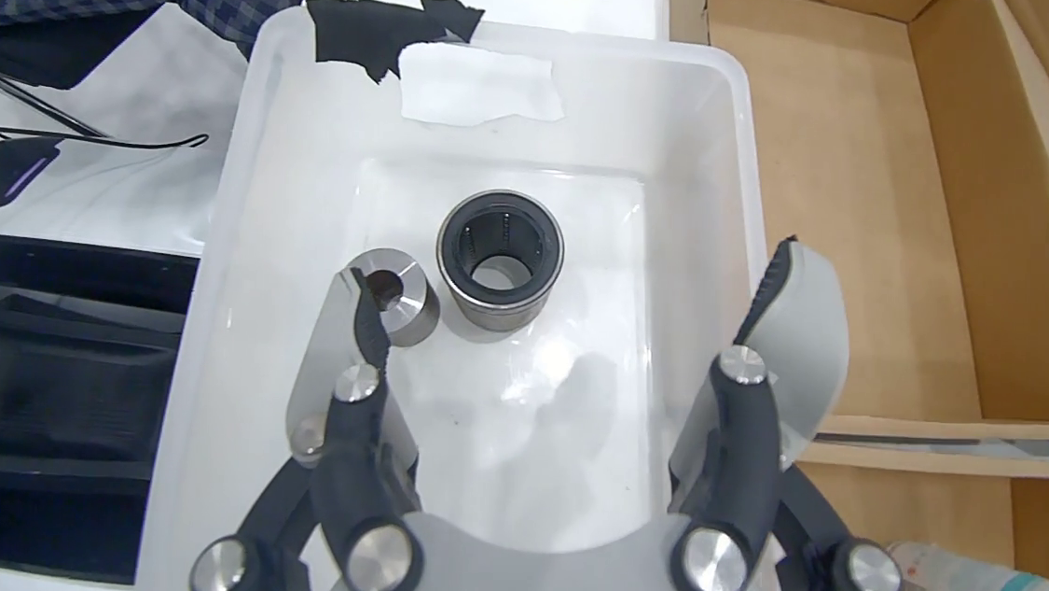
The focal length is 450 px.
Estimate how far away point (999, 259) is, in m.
0.258
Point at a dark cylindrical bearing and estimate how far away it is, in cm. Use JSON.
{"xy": [505, 233], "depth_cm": 21.0}
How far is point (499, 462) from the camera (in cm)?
22.1
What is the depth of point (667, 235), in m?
0.250
